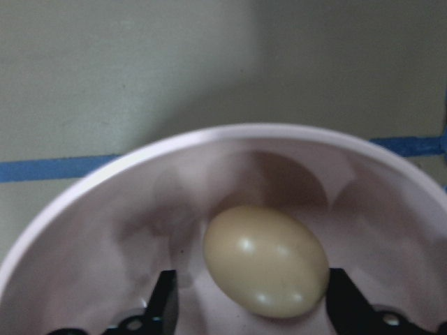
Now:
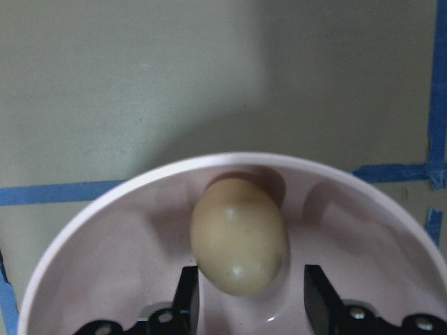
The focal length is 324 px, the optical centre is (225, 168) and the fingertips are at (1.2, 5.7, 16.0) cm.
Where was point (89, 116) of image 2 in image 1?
[65, 82]
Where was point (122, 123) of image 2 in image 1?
[103, 90]
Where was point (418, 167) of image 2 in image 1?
[433, 140]
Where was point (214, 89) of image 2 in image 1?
[207, 52]
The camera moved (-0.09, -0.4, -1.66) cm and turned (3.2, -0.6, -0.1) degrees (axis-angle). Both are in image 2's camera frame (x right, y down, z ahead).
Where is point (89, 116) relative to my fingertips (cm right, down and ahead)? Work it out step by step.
In image 1: (65, 82)
Lens distortion: small
With the camera's turn undone = (65, 82) rotated by (-3.2, 0.6, 0.1) degrees = (71, 101)
Shift in x = 71 - 89 = -18 px
Pixels from centre = 71 - 225 = -154 px
Depth = (focal length × move right - pixels from centre × move ahead) / shift = (324 × (-0.09) - (-154) × (-1.66)) / (-18) = (-29.16 - 255.64) / (-18) = -284.8 / (-18) = 15.8 cm
Right of the camera = (x - centre x) × depth / focal length = (89 - 225) × 15.8 / 324 = -6.6 cm
Down from the camera = (y - centre y) × depth / focal length = (116 - 168) × 15.8 / 324 = -2.5 cm
Offset = (right, down, depth) - fingertips = (-6.6, -2.5, 15.8) - (1.2, 5.7, 16.0) = (-7.8, -8.2, -0.2) cm
Would closing now pinch that exact spot? no
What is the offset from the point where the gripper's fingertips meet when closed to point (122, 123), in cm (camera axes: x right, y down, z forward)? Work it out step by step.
In image 1: (103, 90)
Lens distortion: small
With the camera's turn undone = (103, 90) rotated by (-3.2, 0.6, 0.1) degrees = (108, 109)
Shift in x = 108 - 122 = -14 px
Pixels from centre = 108 - 225 = -117 px
Depth = (focal length × move right - pixels from centre × move ahead) / shift = (324 × (-0.09) - (-117) × (-1.66)) / (-14) = (-29.16 - 194.22) / (-14) = -223.38 / (-14) = 16.0 cm
Right of the camera = (x - centre x) × depth / focal length = (122 - 225) × 16.0 / 324 = -5.1 cm
Down from the camera = (y - centre y) × depth / focal length = (123 - 168) × 16.0 / 324 = -2.2 cm
Offset = (right, down, depth) - fingertips = (-5.1, -2.2, 16.0) - (1.2, 5.7, 16.0) = (-6.3, -7.9, 0.0) cm
Would closing now pinch that exact spot? no
